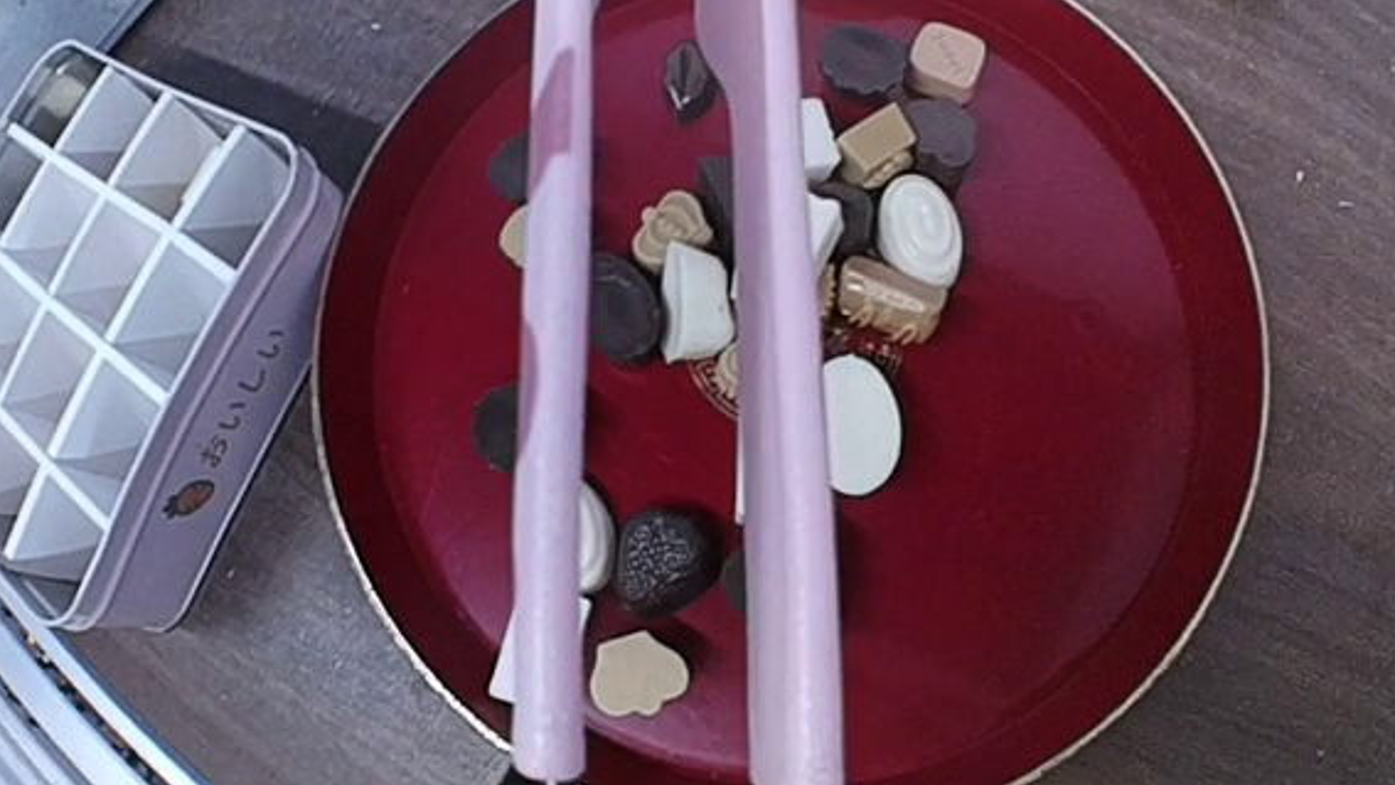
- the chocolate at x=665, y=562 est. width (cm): 2.9
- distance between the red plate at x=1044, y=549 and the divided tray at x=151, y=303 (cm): 29.9
